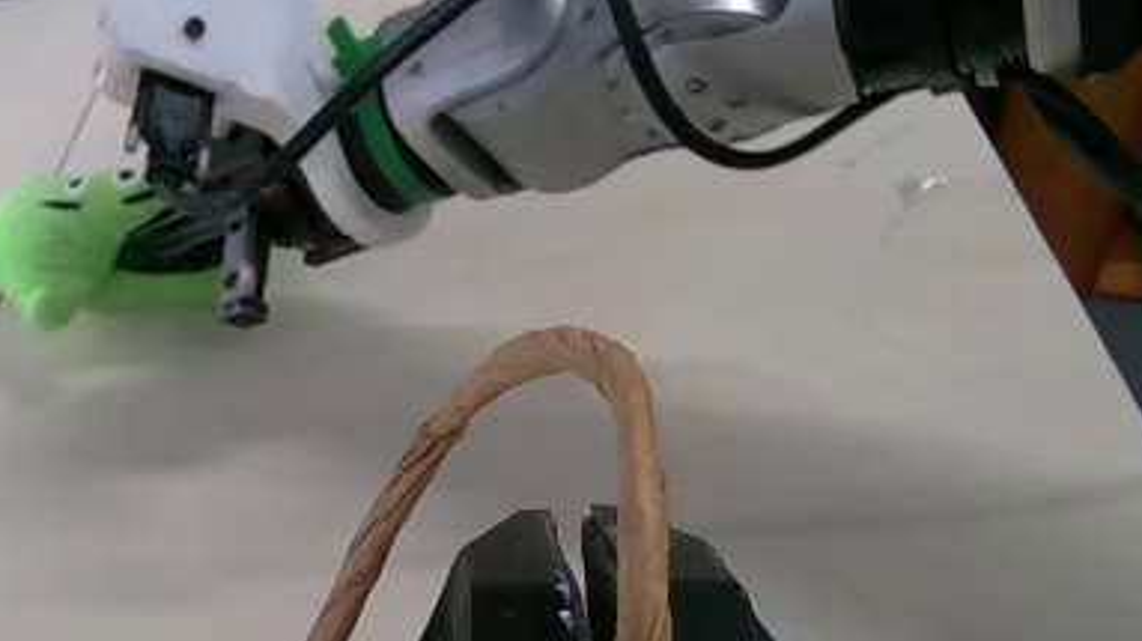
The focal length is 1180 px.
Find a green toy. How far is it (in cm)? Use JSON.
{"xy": [64, 237], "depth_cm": 37.7}
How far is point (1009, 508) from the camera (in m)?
0.332
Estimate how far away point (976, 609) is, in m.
0.307
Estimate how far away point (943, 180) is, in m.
0.450
